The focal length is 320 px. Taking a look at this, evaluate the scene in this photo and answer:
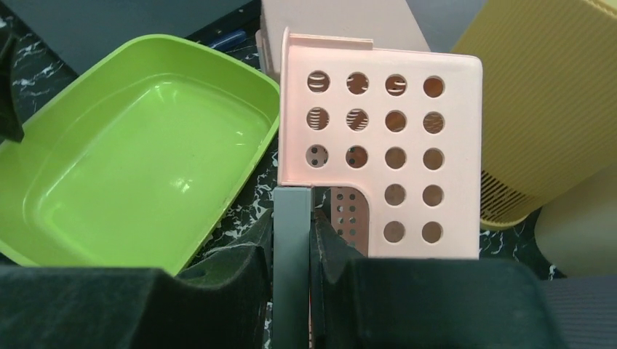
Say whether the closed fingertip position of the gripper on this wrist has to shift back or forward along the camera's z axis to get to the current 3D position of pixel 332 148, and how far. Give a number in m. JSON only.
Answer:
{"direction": "back", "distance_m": 0.030}

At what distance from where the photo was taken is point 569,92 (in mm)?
284

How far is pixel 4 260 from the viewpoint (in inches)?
15.49

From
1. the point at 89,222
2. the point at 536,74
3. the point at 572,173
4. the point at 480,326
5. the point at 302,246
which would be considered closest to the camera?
the point at 480,326

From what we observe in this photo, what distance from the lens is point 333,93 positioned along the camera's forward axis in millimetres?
119

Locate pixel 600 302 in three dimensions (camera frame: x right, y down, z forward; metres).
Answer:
(0.245, 0.105, 0.263)

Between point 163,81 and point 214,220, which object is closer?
point 214,220

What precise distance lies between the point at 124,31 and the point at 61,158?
24.4cm

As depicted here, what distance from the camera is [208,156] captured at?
0.486 metres

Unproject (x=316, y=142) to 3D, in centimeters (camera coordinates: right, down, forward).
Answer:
(0.3, -1.3, 11.9)

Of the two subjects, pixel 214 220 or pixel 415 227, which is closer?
pixel 415 227

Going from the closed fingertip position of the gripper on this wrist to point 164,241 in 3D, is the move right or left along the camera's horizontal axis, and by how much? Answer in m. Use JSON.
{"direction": "left", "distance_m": 0.187}

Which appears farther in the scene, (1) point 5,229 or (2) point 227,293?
(1) point 5,229

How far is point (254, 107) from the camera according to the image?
1.691 ft

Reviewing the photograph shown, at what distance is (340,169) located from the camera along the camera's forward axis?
121 mm

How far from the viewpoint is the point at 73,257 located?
1.310 ft

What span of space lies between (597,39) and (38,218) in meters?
0.641

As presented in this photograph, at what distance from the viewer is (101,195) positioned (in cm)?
44.2

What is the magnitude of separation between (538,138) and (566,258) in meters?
0.219

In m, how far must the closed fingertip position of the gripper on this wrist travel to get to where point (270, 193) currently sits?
0.323

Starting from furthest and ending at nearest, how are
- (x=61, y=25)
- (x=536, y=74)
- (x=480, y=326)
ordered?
1. (x=61, y=25)
2. (x=536, y=74)
3. (x=480, y=326)

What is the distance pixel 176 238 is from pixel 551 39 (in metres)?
0.467

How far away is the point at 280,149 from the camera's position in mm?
118

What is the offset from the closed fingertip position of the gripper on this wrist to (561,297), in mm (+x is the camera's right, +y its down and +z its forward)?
(250, 98, 150)

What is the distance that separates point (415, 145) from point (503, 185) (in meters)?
0.344

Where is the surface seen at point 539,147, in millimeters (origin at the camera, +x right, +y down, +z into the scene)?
(248, -33, 335)

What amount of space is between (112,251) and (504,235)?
55.8 cm
